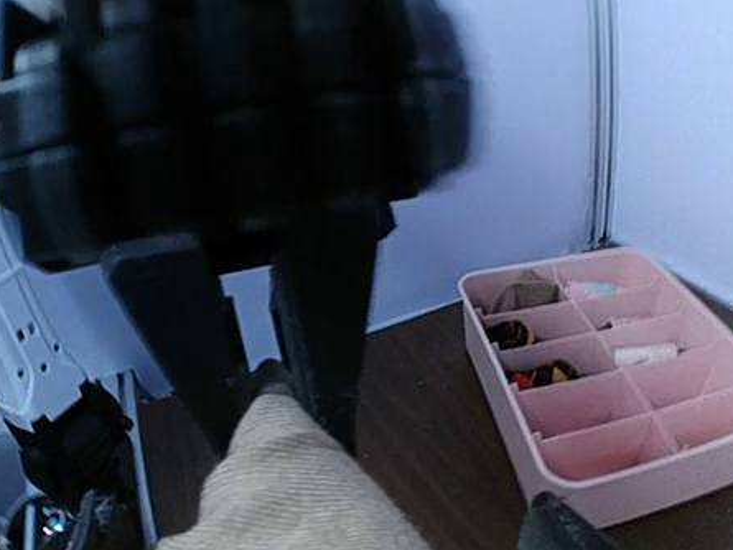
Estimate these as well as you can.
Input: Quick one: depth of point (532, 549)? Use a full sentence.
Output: The distance from the camera to point (532, 549) is 9 cm.
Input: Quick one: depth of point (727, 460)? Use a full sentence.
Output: The distance from the camera to point (727, 460) is 37 cm.
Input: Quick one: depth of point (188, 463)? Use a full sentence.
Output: The distance from the camera to point (188, 463) is 50 cm.
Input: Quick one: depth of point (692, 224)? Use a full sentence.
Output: The distance from the camera to point (692, 224) is 69 cm.
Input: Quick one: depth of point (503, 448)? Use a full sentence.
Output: The distance from the camera to point (503, 448) is 49 cm.
